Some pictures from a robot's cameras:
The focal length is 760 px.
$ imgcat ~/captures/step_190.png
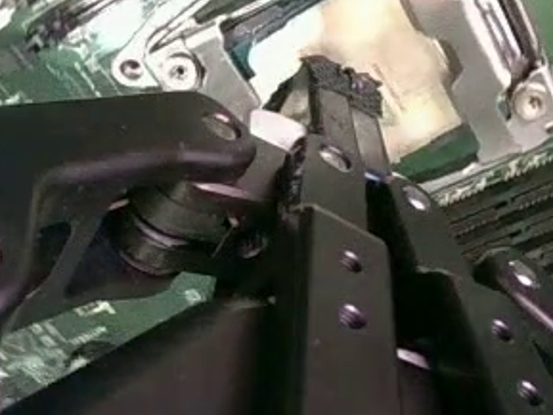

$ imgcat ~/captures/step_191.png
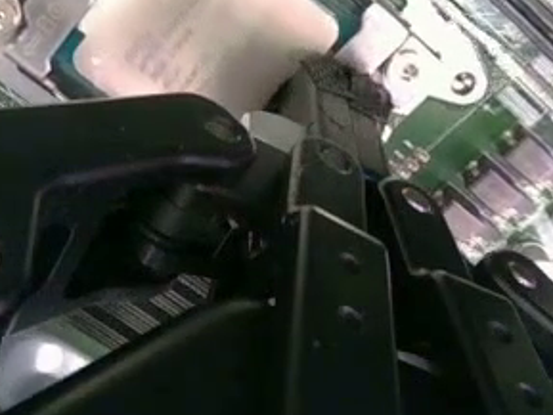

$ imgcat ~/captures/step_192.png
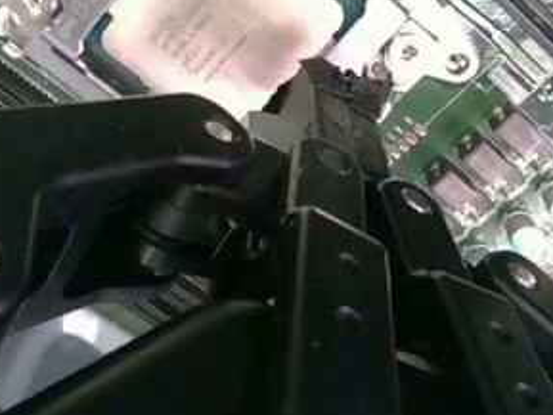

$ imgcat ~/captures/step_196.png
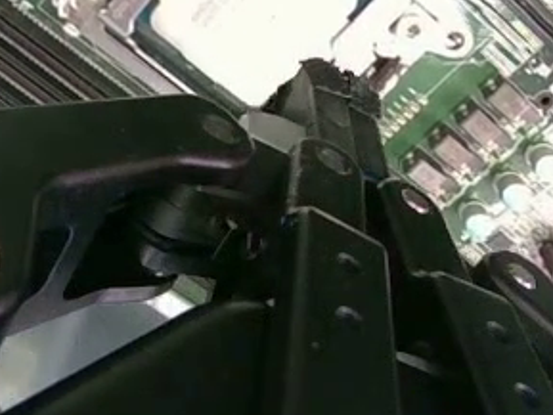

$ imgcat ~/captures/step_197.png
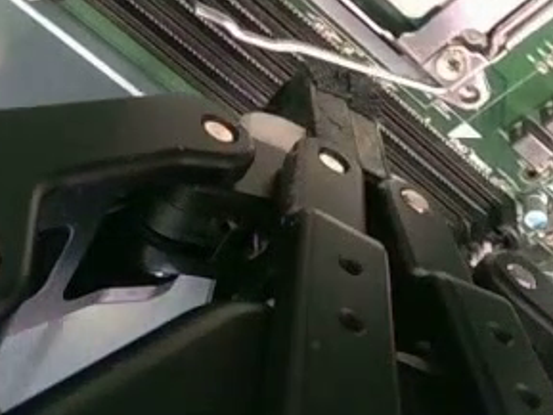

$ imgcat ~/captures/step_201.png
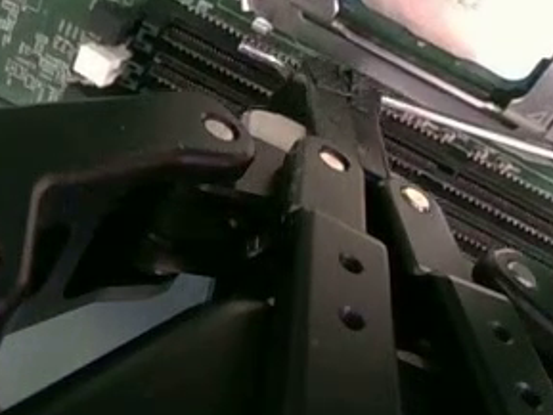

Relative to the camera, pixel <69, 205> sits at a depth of 88 millimetres.
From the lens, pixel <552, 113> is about 152 millimetres away.
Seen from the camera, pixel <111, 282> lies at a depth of 104 millimetres.
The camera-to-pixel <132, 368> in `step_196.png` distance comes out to 72 millimetres.
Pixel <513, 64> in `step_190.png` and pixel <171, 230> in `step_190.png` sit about 92 millimetres from each other.
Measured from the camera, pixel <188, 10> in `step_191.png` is 145 millimetres away.
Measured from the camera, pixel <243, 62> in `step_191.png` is 152 millimetres away.
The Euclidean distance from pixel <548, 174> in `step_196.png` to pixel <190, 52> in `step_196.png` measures 105 millimetres.
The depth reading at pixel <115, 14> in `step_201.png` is 150 millimetres.
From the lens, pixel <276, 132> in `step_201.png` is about 127 millimetres away.
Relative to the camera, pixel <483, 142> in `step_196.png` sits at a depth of 210 millimetres.
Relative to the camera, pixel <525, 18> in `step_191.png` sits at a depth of 150 millimetres.
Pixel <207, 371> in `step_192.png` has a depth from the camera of 76 millimetres.
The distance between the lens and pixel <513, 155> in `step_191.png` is 160 millimetres.
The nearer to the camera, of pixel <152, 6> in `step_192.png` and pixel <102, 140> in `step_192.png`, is pixel <102, 140> in `step_192.png`.
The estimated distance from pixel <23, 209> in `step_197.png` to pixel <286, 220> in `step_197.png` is 35 millimetres.
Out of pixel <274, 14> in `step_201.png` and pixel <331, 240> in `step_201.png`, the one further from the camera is pixel <274, 14> in `step_201.png`.
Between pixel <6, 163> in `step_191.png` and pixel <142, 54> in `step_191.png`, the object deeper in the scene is pixel <142, 54> in `step_191.png`.
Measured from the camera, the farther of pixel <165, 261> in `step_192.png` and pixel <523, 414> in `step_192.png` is pixel <165, 261> in `step_192.png`.
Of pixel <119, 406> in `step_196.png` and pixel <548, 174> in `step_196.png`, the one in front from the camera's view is pixel <119, 406> in `step_196.png`.
